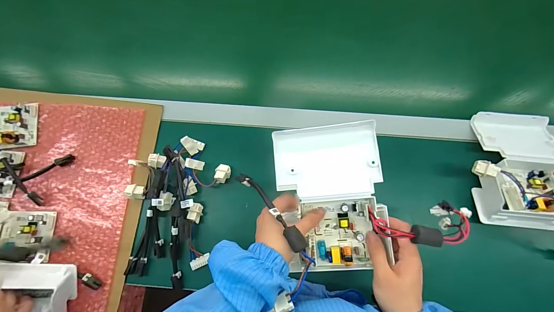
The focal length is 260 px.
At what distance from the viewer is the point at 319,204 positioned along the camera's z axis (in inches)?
13.98

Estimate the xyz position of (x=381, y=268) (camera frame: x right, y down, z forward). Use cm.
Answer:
(12.3, 13.2, 30.6)

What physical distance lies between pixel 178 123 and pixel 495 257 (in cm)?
63.1

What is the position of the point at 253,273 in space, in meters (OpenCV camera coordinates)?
(-0.024, 0.120, 0.267)

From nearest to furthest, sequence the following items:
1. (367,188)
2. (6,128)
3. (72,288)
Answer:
(367,188) → (72,288) → (6,128)

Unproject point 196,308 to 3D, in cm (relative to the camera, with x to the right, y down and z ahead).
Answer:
(-8.5, 16.1, 27.6)

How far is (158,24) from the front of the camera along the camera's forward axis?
0.843m

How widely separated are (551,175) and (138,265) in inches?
27.82

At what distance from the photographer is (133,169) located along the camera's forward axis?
48.2cm

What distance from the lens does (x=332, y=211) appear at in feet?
1.141

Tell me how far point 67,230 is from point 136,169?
0.506 ft

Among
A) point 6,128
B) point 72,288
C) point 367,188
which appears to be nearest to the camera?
point 367,188

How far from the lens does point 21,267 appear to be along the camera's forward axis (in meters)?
0.386

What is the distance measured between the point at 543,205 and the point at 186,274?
1.916ft

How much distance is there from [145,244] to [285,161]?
0.301m

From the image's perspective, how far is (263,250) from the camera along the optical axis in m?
0.294

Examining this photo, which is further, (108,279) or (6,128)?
(6,128)

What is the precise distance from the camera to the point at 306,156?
0.342 metres

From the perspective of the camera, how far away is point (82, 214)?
46.6cm

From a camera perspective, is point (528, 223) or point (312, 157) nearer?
point (312, 157)

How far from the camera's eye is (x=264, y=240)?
0.320m

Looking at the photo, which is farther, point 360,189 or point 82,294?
point 82,294

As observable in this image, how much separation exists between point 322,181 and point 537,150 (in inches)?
16.61
